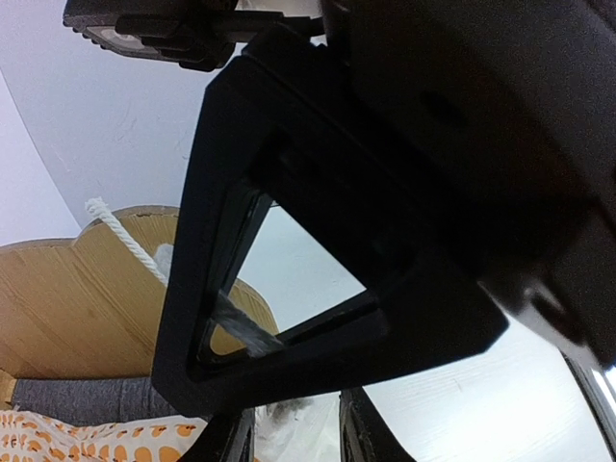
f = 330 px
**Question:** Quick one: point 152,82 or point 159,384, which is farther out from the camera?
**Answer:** point 152,82

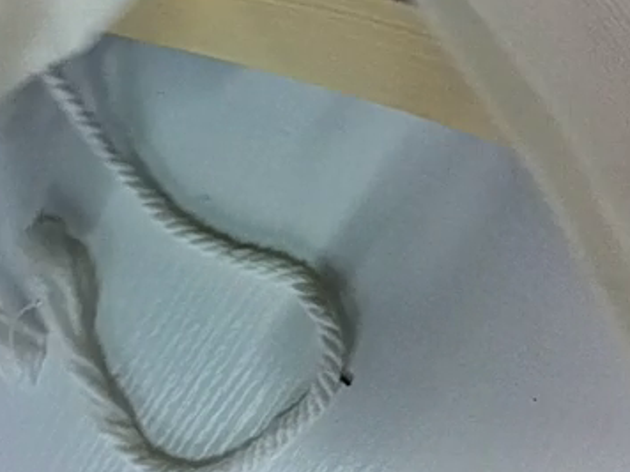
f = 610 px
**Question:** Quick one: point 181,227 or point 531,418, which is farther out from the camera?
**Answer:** point 181,227

